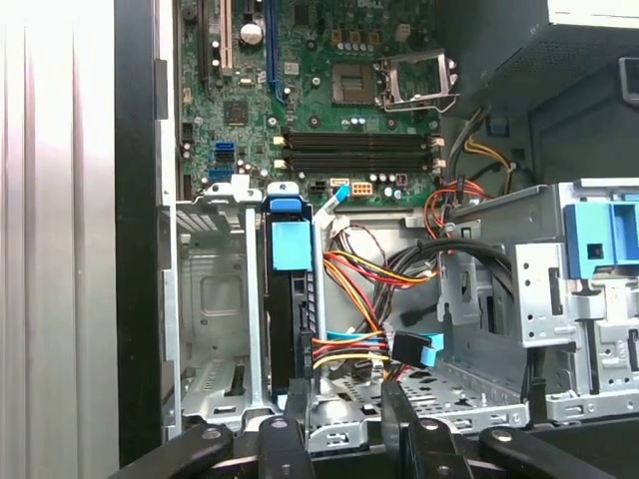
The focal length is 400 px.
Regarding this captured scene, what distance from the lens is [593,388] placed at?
0.234 meters

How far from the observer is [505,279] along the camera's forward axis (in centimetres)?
27.4

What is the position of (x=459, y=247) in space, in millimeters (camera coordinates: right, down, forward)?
(112, 3, 315)

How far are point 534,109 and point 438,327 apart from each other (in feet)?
0.798

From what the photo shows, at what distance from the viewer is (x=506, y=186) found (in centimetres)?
36.0

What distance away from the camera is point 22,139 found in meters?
0.343

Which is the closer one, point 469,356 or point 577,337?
point 577,337

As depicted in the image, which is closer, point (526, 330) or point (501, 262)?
point (526, 330)

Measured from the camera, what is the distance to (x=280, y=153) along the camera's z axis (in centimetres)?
35.9

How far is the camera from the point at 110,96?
1.174 feet

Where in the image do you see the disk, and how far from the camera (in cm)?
(292, 319), 21.7 cm

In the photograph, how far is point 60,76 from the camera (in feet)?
1.154

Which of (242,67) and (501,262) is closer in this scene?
(501,262)

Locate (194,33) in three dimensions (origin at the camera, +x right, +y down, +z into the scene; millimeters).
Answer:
(-114, -192, 355)

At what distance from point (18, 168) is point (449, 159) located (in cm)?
39.1

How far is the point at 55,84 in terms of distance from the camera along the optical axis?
351 mm

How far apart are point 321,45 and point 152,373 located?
32.5cm

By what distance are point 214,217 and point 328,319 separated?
0.159 meters

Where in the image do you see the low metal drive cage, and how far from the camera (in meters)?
[215,300], 0.356 meters
